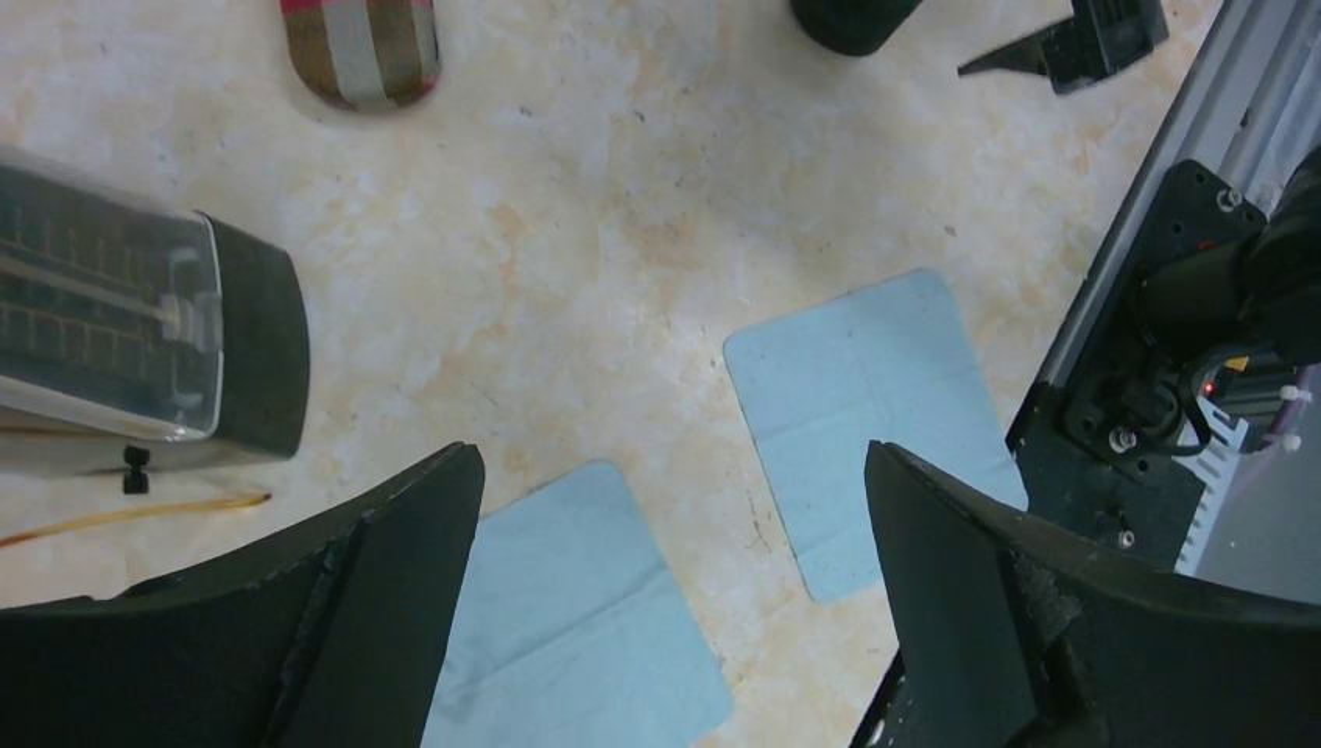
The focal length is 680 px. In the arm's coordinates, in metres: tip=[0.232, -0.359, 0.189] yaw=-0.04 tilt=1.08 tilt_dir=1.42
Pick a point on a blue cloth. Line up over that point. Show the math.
Blue cloth: pixel (856, 373)
Spot straight below the gripper: (598, 488)
Offset right in the picture ≈ 0.133 m
Offset up in the picture ≈ 0.059 m
Picture right, in the arm's axes = (cos(yaw), sin(yaw)) = (cos(-0.04), sin(-0.04)) = (0.999, -0.040)
Picture up, in the arm's axes = (-sin(yaw), cos(yaw)) = (0.040, 0.999)
Move = offset right × picture right + offset up × picture up = 0.133 × (0.999, -0.040) + 0.059 × (0.040, 0.999) = (0.135, 0.054) m
New position = tip + move = (0.232, -0.359) + (0.135, 0.054) = (0.367, -0.305) m
Length of the move = √(0.135² + 0.054²) = 0.145 m
Lined up before the move (within 0.02 m)? 0.145 ≥ 0.02, so no
